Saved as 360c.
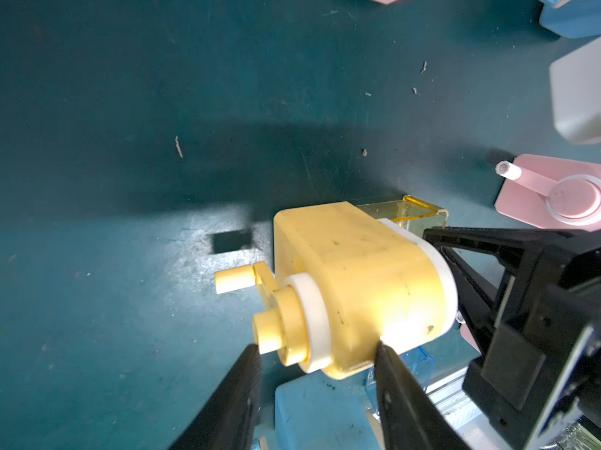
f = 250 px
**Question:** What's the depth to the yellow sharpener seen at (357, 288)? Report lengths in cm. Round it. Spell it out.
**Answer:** nine centimetres

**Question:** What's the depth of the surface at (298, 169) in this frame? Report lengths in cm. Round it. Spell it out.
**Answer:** fourteen centimetres

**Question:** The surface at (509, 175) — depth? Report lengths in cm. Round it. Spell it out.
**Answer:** twenty centimetres

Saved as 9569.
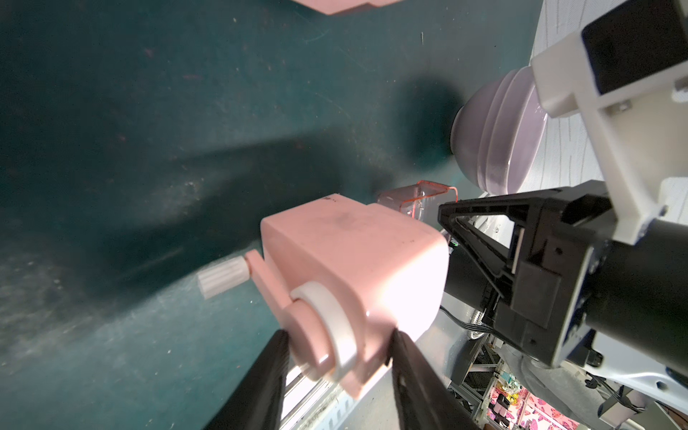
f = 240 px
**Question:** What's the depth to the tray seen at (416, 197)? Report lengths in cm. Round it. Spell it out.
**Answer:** eighteen centimetres

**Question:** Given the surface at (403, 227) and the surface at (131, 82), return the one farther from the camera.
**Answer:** the surface at (403, 227)

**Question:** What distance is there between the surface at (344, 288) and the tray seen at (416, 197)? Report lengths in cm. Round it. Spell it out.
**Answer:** twelve centimetres

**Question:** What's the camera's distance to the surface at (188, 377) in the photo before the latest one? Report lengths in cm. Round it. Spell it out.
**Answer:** seventeen centimetres

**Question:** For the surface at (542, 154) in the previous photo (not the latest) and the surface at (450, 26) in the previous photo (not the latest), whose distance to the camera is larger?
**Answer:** the surface at (542, 154) in the previous photo (not the latest)

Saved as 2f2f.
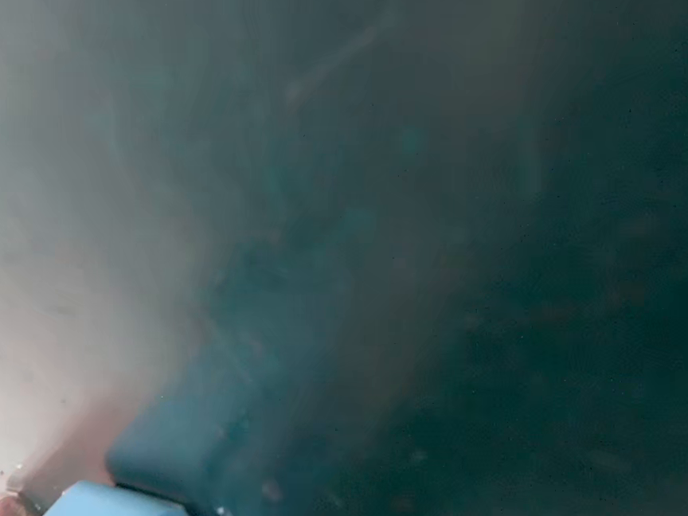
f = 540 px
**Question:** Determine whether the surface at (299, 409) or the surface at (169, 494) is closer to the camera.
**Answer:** the surface at (299, 409)

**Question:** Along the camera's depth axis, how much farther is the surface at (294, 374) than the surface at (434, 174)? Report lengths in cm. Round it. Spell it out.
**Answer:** two centimetres

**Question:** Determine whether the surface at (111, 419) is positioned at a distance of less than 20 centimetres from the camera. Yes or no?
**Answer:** yes

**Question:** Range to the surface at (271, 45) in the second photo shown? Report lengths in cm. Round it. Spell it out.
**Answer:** eleven centimetres

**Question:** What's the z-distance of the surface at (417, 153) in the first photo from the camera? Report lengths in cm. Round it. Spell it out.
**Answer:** seventeen centimetres

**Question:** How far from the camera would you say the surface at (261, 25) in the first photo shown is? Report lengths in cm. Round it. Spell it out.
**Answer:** eleven centimetres

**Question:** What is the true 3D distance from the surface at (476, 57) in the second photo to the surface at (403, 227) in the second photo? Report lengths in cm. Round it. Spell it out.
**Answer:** twenty-two centimetres

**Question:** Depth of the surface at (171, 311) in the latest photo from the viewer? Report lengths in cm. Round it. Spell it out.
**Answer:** seven centimetres

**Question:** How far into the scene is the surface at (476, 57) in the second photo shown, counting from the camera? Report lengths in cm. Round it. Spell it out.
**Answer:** twenty-four centimetres

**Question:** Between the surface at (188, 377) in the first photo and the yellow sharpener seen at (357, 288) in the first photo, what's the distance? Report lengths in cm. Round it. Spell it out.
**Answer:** fourteen centimetres

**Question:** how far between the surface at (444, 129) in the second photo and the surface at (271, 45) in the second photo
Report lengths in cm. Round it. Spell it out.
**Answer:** nineteen centimetres

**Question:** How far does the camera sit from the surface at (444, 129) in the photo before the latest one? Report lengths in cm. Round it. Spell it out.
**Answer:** twenty-four centimetres

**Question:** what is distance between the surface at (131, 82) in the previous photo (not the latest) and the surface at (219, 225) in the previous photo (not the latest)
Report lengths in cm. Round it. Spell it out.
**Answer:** six centimetres

